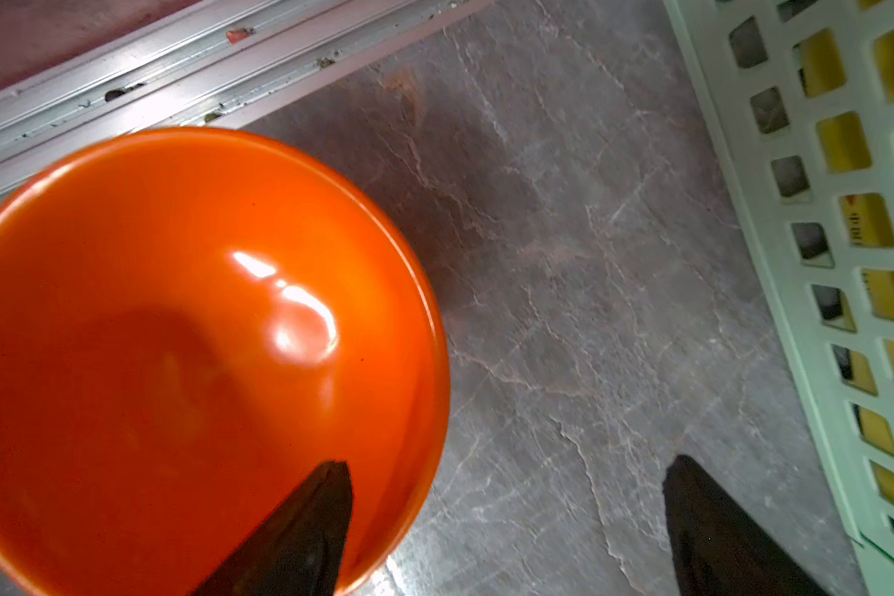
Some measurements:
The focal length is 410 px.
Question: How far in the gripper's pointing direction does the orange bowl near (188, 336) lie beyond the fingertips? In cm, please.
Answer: 4.5

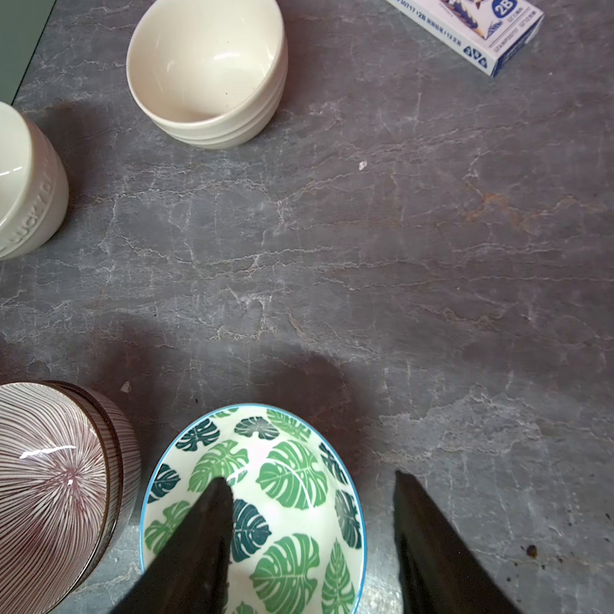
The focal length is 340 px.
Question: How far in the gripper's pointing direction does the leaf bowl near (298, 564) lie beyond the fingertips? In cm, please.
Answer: 5.7

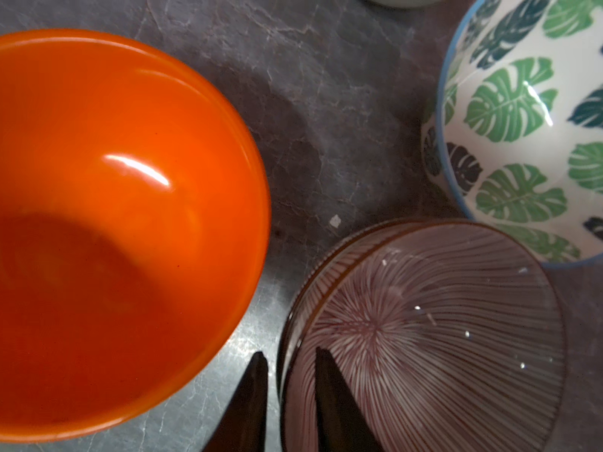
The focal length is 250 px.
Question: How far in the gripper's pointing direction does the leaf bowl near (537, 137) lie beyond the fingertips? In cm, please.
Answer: 9.7

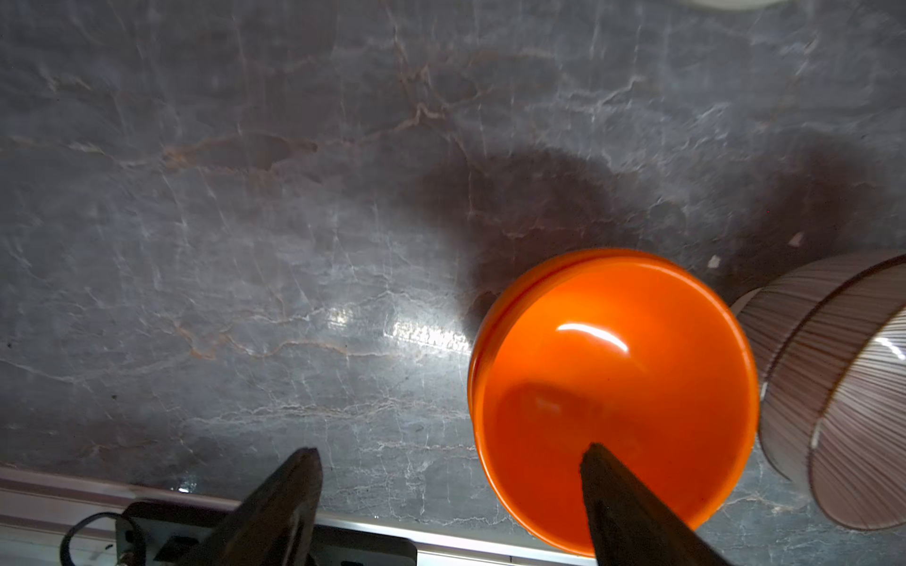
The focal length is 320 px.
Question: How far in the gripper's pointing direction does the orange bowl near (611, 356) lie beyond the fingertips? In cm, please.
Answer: 6.6

